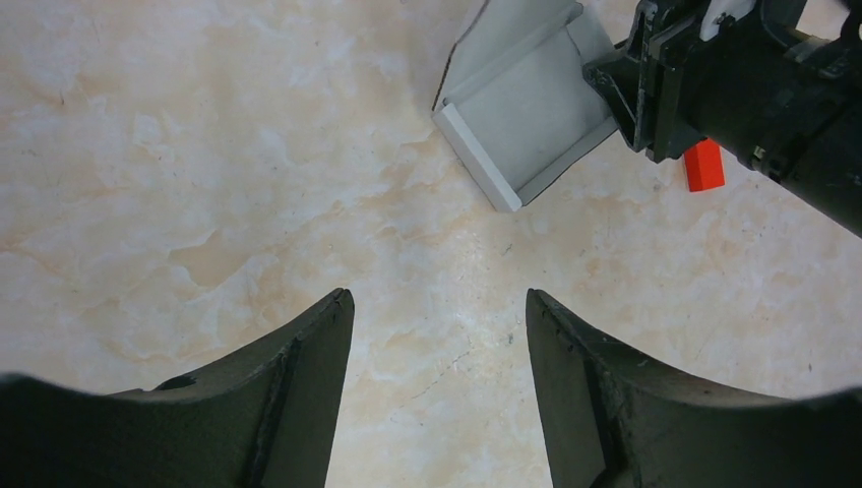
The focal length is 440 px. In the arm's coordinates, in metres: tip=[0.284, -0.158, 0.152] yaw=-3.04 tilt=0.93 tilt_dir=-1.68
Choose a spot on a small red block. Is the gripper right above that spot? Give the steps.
Small red block: pixel (704, 168)
Where the gripper would land: (377, 280)
Gap right in the image ≈ 0.258 m
Gap up in the image ≈ 0.087 m
Image right, in the arm's axes = (cos(yaw), sin(yaw)) = (cos(-3.04), sin(-3.04)) = (-0.995, -0.101)
Image up, in the arm's axes = (-sin(yaw), cos(yaw)) = (0.101, -0.995)
Move = gap right · image right + gap up · image up = 0.258 · (-0.995, -0.101) + 0.087 · (0.101, -0.995) = (-0.248, -0.113) m
New position = tip + move = (0.284, -0.158) + (-0.248, -0.113) = (0.036, -0.271) m
Distance to move = √((-0.248)² + (-0.113)²) = 0.273 m
Lined up (within 0.02 m)? 0.273 ≥ 0.02, so no
